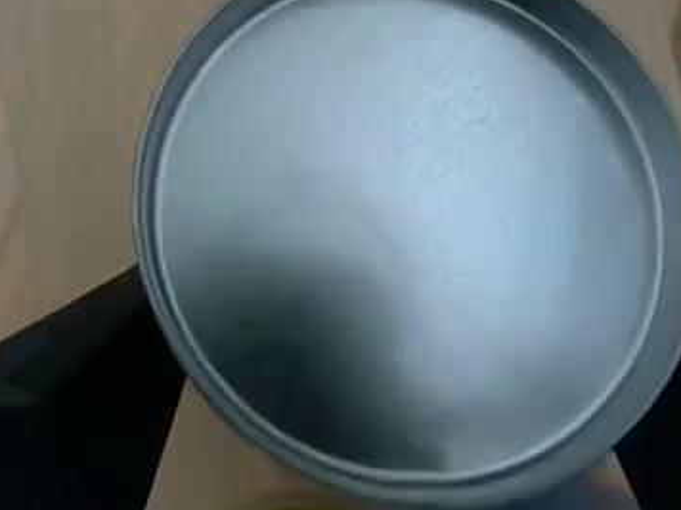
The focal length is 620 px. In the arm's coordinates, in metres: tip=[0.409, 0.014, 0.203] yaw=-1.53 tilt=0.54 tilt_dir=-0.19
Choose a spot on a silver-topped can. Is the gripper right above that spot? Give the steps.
Silver-topped can: pixel (417, 216)
Spot straight below the gripper: (392, 283)
Offset right in the image: about -0.004 m
Offset up in the image: about 0.008 m
Image right, in the arm's axes = (cos(yaw), sin(yaw)) = (cos(-1.53), sin(-1.53)) = (0.041, -0.999)
Image up, in the arm's axes = (-sin(yaw), cos(yaw)) = (0.999, 0.041)
Move = offset right * image right + offset up * image up = -0.004 * (0.041, -0.999) + 0.008 * (0.999, 0.041) = (0.008, 0.004) m
Goal = tip + move = (0.409, 0.014) + (0.008, 0.004) = (0.417, 0.018) m
Distance to move = sqrt(0.008^2 + 0.004^2) = 0.009 m
Lined up (within 0.02 m)? 0.009 < 0.02, so yes
